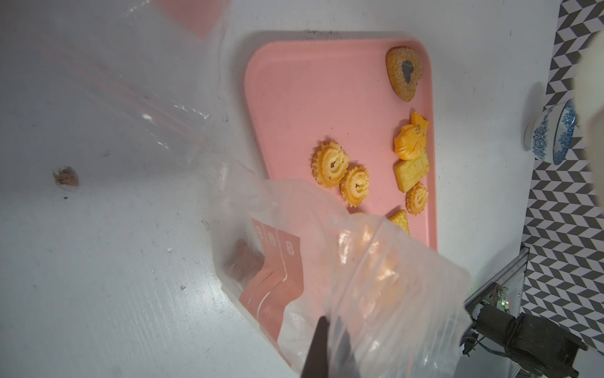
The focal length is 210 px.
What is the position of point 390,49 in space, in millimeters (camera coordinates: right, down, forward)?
(82, -158, 236)

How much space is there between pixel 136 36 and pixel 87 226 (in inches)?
4.60

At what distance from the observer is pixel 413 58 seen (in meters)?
0.246

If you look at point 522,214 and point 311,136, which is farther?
point 522,214

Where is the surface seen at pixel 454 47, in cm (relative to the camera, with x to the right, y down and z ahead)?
(19.4, -20.4, 30.0)

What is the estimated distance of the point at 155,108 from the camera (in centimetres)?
14.2

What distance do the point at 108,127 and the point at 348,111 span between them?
19.3cm

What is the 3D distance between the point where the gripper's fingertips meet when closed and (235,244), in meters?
0.110

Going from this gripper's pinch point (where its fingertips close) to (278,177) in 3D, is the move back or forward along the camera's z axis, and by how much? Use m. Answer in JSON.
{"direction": "forward", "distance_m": 0.097}

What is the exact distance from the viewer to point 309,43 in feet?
0.612

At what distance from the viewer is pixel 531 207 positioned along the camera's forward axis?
59.4 centimetres

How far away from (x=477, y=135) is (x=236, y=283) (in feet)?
1.435

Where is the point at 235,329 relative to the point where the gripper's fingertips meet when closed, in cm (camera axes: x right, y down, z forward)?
(-7.8, 6.4, 10.4)

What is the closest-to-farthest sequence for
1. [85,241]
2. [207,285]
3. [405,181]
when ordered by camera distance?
[85,241] → [207,285] → [405,181]

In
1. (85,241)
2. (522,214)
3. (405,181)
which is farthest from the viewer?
(522,214)

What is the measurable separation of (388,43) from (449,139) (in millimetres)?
177

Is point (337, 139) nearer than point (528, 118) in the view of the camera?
Yes

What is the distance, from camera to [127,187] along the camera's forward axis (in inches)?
5.57

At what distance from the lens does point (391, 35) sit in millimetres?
238

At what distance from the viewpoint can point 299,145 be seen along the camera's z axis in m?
0.201

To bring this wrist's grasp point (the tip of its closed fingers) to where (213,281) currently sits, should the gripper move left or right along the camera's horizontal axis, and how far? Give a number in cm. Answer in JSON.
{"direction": "left", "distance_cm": 9.0}

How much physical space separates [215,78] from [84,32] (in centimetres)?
6.8

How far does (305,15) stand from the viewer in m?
0.185

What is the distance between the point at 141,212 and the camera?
0.148 m

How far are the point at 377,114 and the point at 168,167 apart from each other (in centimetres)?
21.2

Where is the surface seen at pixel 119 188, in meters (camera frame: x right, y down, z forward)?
(-0.132, -0.007, 0.140)

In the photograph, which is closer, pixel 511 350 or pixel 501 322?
pixel 511 350
